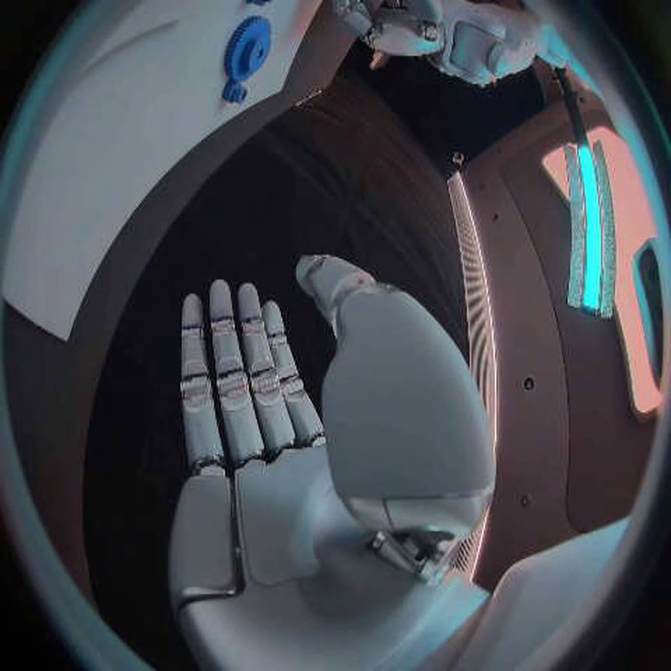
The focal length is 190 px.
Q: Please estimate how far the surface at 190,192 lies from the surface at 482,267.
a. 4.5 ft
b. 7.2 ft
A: b. 7.2 ft
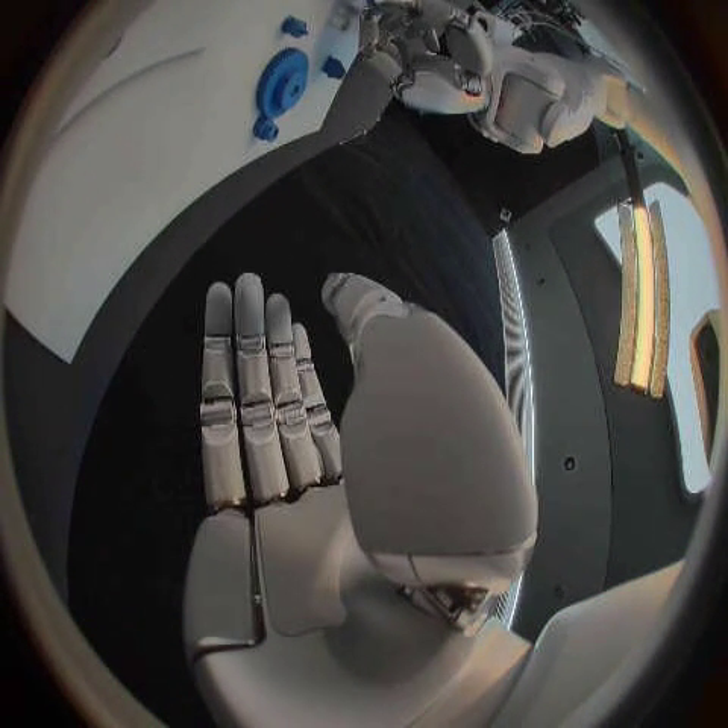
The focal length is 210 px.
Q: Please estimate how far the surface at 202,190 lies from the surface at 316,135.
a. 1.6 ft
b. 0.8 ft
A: b. 0.8 ft
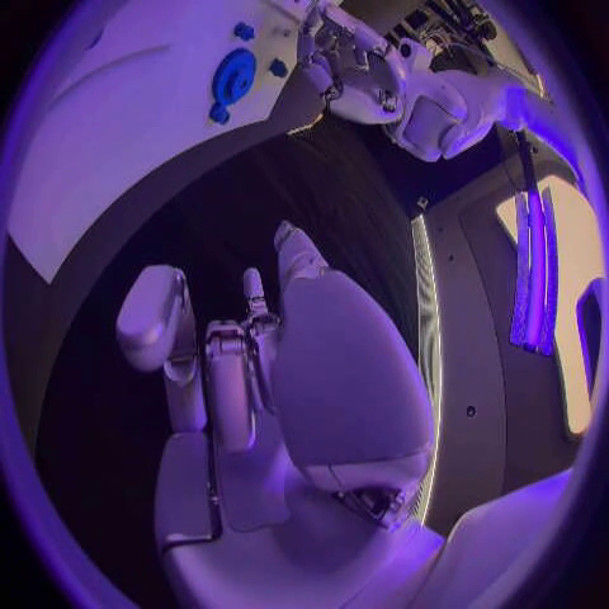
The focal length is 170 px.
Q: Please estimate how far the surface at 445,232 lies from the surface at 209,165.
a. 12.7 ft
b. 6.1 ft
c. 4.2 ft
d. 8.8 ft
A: d. 8.8 ft
